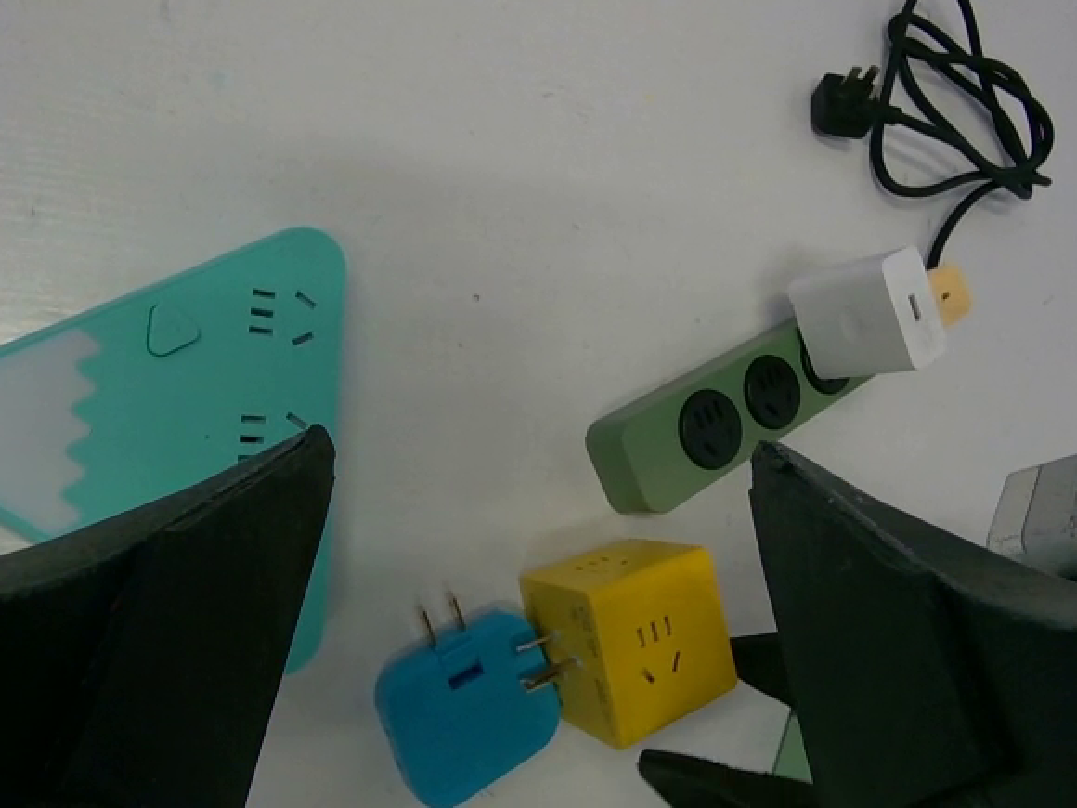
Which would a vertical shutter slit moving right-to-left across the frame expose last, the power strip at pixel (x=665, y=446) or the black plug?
the power strip
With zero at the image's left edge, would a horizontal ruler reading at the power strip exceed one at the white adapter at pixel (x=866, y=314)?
no
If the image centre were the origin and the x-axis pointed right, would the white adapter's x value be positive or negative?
positive
